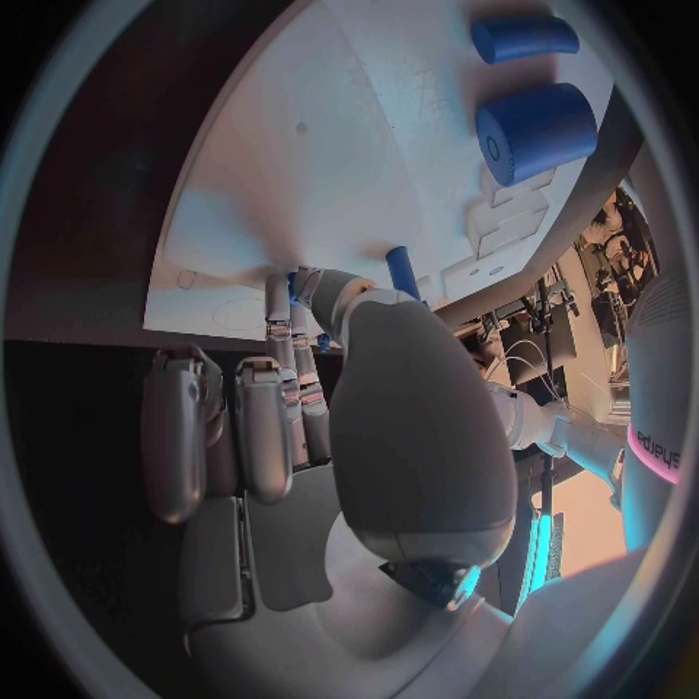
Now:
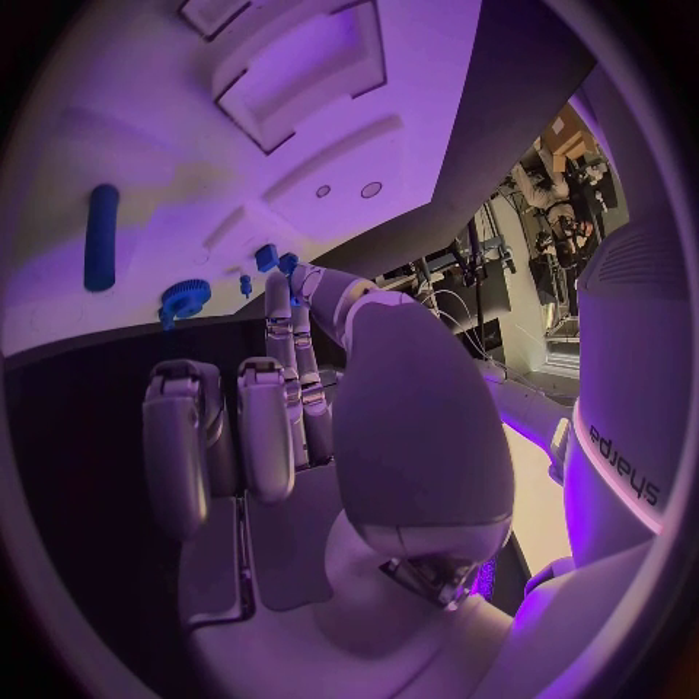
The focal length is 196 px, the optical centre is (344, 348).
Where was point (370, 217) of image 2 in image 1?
[484, 284]
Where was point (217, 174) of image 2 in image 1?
[434, 255]
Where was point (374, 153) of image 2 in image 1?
[507, 252]
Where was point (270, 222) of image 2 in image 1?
[436, 286]
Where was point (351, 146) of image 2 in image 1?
[499, 249]
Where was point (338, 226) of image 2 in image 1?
[465, 290]
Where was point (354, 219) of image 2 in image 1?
[476, 286]
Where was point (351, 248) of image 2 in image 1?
[459, 304]
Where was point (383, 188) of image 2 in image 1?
[501, 268]
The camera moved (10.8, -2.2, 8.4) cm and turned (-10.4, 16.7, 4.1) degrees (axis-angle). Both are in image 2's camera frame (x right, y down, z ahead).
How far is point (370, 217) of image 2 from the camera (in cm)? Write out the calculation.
Match in image 1: (484, 284)
Lens distortion: too large to triangulate
Estimated depth ≈ 21.9 cm
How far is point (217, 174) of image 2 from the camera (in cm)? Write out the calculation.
Match in image 1: (434, 255)
Lens distortion: too large to triangulate
Estimated depth ≈ 8.7 cm
